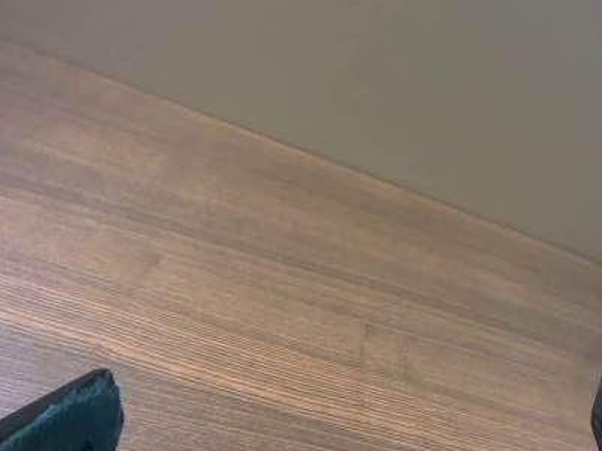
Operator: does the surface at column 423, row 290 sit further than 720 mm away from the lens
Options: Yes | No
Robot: No
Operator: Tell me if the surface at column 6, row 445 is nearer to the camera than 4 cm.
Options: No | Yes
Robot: No
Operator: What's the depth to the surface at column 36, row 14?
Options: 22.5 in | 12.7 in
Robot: 22.5 in
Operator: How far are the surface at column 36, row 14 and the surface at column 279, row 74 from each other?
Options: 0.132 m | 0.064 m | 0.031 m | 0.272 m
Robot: 0.272 m
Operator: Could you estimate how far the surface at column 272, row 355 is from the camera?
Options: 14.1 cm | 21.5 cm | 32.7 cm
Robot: 32.7 cm
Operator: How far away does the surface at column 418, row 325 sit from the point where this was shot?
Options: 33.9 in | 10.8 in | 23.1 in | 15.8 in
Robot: 15.8 in
